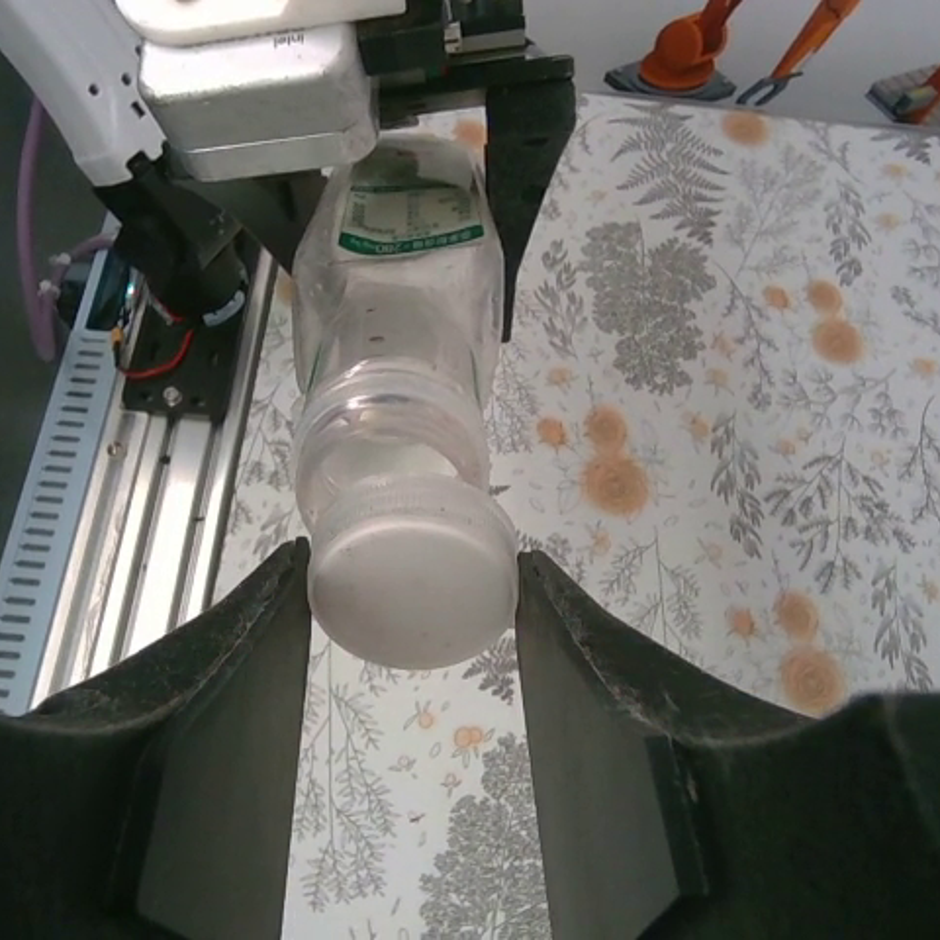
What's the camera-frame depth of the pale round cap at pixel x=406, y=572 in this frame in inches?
5.3
